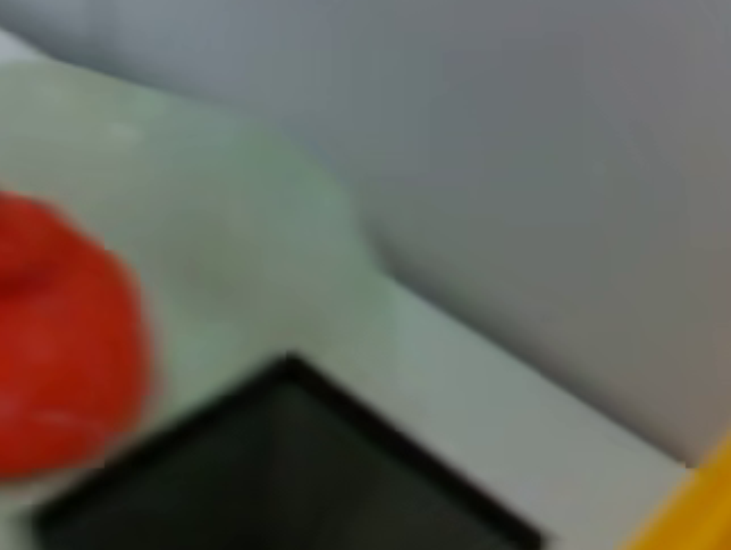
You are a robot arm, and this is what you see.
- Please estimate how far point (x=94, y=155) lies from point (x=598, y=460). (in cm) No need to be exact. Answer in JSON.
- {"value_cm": 20}
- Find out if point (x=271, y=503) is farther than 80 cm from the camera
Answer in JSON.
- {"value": false}
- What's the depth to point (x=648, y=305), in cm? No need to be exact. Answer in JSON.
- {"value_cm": 43}
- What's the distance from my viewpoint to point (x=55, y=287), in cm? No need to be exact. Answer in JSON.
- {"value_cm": 39}
